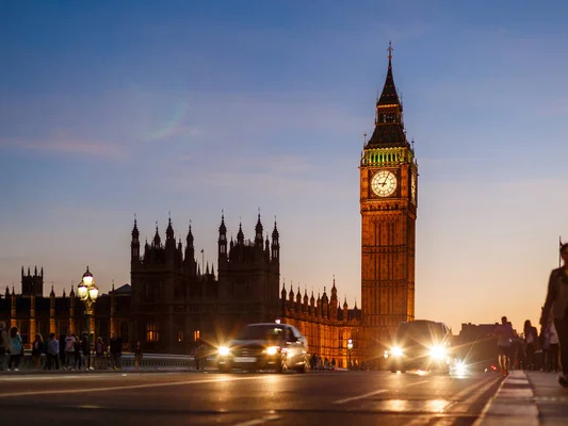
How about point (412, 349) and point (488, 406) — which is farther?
point (412, 349)

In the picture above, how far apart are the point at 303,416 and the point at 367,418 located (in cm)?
53

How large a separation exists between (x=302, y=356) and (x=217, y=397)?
56.8ft

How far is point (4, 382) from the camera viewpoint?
17.3 m

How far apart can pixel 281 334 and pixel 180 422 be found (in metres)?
19.4

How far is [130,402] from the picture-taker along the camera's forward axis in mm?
11247

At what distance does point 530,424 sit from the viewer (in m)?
8.81

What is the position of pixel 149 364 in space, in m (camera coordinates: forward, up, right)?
(56.52, -7.46, -6.59)

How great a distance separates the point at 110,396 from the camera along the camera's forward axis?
12.3 metres

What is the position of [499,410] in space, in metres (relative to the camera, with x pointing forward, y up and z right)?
(10.70, -1.84, 2.01)

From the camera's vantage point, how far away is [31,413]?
9.25 m

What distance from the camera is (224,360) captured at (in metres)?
27.2

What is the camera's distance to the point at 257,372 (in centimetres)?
3033

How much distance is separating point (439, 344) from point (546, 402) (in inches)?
915

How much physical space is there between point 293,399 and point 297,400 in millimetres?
225

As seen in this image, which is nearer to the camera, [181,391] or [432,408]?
[432,408]

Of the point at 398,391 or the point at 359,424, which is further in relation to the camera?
the point at 398,391

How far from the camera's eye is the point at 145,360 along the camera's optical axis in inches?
2239

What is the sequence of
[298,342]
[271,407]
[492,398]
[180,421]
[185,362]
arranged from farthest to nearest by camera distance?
[185,362]
[298,342]
[492,398]
[271,407]
[180,421]

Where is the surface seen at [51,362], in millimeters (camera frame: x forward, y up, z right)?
(38907, -5058, -7847)

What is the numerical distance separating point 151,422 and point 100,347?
37450mm

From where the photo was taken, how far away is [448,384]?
18246 mm

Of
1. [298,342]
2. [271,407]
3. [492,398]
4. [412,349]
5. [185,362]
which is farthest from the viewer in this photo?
[185,362]
